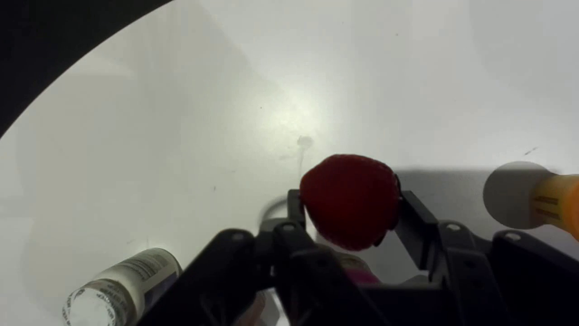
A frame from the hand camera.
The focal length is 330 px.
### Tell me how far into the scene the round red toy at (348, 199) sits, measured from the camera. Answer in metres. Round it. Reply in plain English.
Looking through the camera, the round red toy at (348, 199) is about 0.15 metres away.

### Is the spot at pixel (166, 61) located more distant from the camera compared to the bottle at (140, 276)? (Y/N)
Y

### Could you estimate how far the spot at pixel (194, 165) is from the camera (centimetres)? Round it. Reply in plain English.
The distance from the camera to the spot at pixel (194, 165) is 30 centimetres.

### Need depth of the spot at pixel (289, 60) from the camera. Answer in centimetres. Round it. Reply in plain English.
Measured from the camera, the spot at pixel (289, 60) is 28 centimetres away.

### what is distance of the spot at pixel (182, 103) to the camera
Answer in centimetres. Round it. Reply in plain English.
The spot at pixel (182, 103) has a depth from the camera of 30 centimetres.

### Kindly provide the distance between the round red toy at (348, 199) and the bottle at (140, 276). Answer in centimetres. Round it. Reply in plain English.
The segment joining the round red toy at (348, 199) and the bottle at (140, 276) has a length of 19 centimetres.

